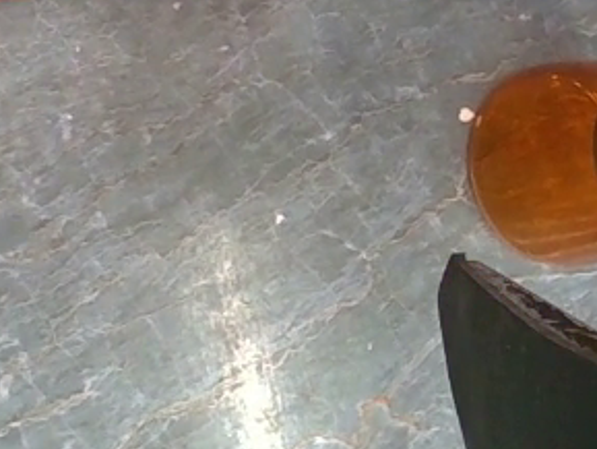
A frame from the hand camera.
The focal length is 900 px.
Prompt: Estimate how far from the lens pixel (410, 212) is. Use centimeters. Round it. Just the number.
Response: 39

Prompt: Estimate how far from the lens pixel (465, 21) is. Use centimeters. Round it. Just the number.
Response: 40

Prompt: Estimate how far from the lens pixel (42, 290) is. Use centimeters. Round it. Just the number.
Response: 34

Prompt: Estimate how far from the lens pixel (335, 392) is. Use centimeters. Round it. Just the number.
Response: 38

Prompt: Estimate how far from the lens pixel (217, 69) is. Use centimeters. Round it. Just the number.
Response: 36

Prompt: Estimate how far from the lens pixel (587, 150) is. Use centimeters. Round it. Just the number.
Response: 34

